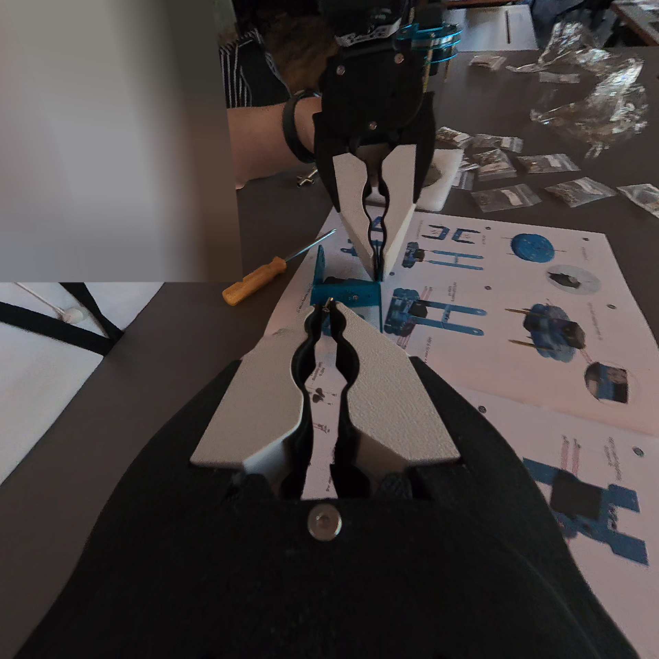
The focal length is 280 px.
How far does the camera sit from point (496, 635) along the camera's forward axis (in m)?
0.038

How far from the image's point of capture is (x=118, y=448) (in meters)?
0.201

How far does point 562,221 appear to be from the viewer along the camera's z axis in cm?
29.3

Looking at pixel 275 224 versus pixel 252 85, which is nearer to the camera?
pixel 275 224

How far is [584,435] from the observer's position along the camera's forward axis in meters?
0.179

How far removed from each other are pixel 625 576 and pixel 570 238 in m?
0.272

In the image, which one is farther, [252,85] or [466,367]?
[252,85]

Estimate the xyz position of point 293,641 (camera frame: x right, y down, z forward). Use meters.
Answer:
(-0.005, 0.043, 0.038)

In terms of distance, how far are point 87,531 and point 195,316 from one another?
0.550ft

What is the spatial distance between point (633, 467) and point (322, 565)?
22.6cm

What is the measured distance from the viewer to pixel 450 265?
270mm

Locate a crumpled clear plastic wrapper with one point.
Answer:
[599, 92]

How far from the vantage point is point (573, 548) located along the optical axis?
0.150 meters

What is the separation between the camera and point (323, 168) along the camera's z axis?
21.6cm

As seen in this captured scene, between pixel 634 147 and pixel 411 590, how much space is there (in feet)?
1.851

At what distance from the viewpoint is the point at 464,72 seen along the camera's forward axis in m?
0.552

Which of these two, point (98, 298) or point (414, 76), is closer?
point (414, 76)

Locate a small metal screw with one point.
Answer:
(327,306)

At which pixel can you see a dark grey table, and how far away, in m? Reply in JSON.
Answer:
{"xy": [185, 356], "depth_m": 0.240}

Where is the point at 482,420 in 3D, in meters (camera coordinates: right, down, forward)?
(0.041, 0.024, 0.073)
